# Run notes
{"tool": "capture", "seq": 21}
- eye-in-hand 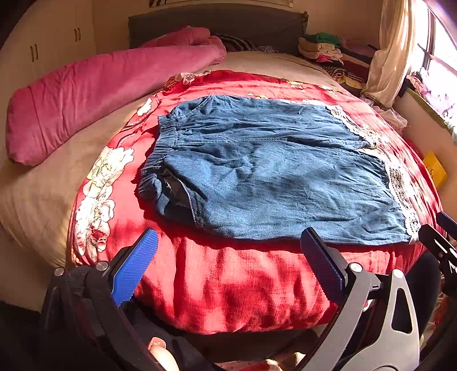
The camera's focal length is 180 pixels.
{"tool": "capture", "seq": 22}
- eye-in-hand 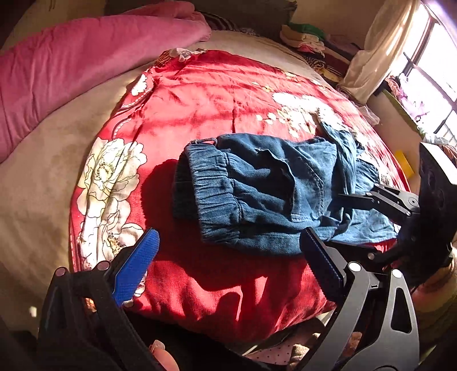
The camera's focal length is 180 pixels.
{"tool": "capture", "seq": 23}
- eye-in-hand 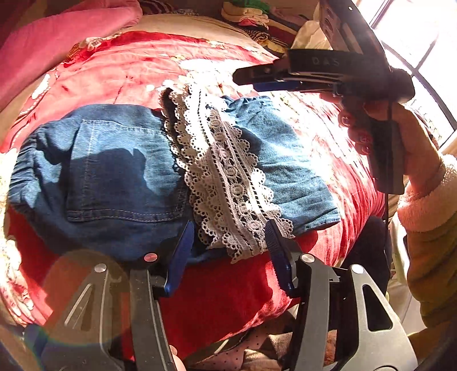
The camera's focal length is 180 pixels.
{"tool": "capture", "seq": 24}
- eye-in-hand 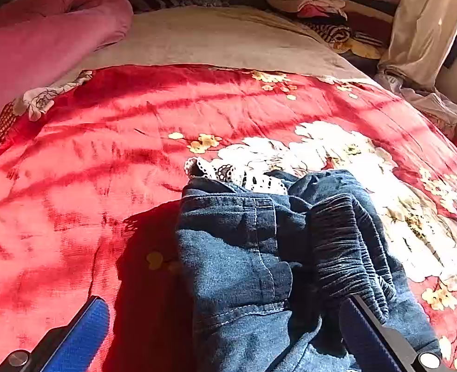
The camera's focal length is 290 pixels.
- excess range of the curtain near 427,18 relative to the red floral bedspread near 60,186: 0.899m
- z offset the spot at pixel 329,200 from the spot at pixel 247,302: 0.043m
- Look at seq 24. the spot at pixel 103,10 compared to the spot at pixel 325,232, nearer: the spot at pixel 325,232
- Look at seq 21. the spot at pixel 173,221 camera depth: 0.200m
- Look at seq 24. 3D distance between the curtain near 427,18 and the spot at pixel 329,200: 1.786m
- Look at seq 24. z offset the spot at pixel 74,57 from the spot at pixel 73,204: 0.311m
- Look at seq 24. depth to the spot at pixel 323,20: 1.346m
